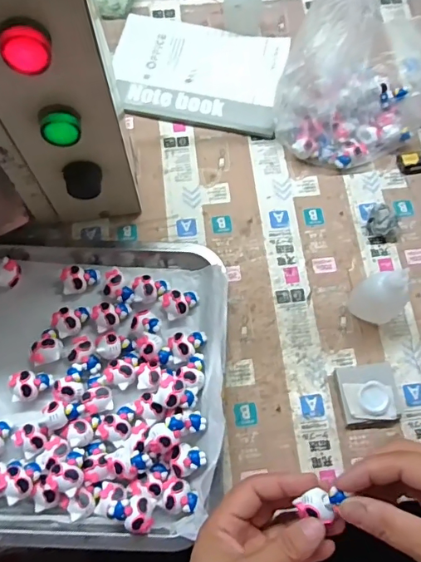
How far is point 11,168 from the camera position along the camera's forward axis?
1.269 feet

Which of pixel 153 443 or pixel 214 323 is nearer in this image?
pixel 153 443

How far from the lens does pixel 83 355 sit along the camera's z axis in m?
0.40

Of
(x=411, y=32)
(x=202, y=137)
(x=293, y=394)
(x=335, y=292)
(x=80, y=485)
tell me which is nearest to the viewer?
(x=80, y=485)

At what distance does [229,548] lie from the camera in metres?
0.29

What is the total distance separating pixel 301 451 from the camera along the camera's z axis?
0.39 metres

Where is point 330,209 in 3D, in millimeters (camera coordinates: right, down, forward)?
(126, -74, 487)

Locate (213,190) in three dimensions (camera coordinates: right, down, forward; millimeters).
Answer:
(4, -93, 490)

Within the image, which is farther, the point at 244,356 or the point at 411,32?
the point at 411,32

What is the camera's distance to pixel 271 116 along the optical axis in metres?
0.51

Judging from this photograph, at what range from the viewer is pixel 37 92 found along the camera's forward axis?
0.32 meters

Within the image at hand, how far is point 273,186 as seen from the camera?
49.5 cm

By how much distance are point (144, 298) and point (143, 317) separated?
0.074 ft

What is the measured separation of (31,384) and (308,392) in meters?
0.24

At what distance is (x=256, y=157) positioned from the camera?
508 mm

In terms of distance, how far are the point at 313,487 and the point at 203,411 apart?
11.2 cm

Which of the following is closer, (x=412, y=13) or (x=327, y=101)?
(x=327, y=101)

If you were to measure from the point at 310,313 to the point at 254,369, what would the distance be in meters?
0.08

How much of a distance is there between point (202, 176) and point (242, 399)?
0.23 metres

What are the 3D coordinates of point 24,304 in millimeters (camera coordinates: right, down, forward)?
(-176, 23, 444)

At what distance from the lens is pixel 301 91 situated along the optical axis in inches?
19.23

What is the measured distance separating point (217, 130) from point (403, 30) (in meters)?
0.28

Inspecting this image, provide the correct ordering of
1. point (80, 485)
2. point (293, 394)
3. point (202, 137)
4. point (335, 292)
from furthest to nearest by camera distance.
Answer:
point (202, 137), point (335, 292), point (293, 394), point (80, 485)
